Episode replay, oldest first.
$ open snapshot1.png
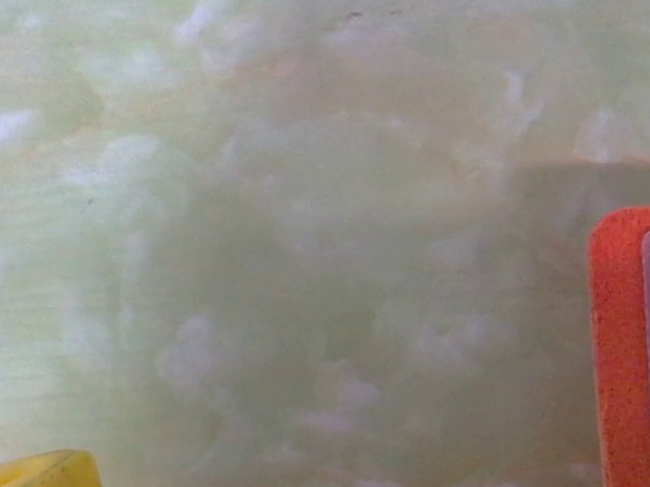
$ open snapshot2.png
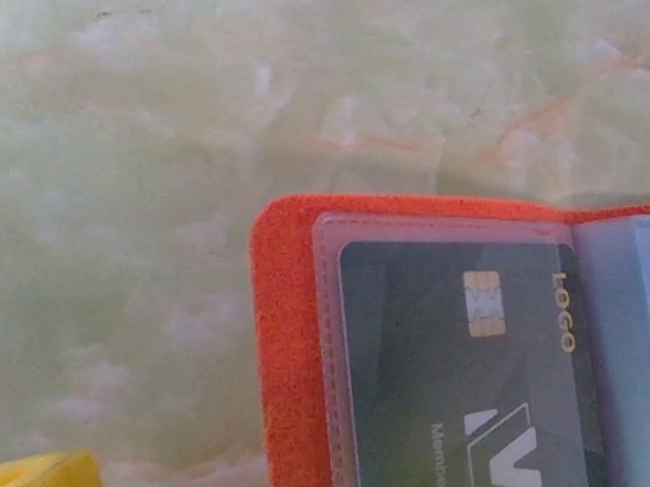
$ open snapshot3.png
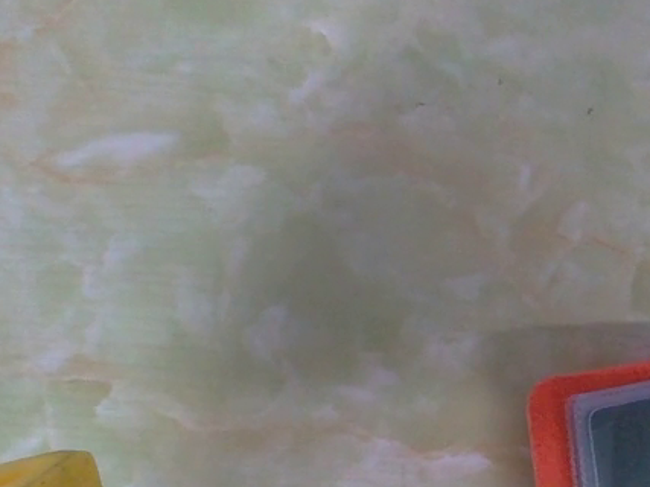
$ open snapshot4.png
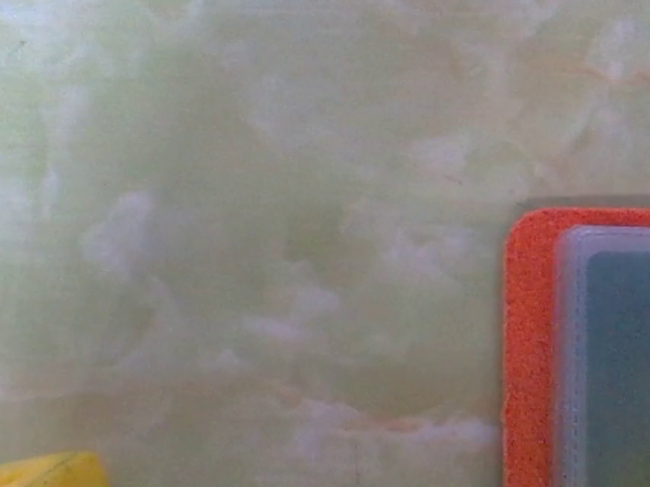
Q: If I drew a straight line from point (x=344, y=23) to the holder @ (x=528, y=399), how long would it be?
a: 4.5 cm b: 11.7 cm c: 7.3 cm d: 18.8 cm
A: c
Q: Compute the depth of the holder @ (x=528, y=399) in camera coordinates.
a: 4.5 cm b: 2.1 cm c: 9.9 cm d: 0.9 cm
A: c
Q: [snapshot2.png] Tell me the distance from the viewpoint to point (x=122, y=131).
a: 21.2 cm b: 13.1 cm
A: b
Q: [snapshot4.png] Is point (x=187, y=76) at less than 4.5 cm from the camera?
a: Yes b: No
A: b
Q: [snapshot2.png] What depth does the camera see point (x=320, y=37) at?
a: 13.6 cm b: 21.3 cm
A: a
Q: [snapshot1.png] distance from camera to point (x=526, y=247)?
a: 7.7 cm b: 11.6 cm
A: b
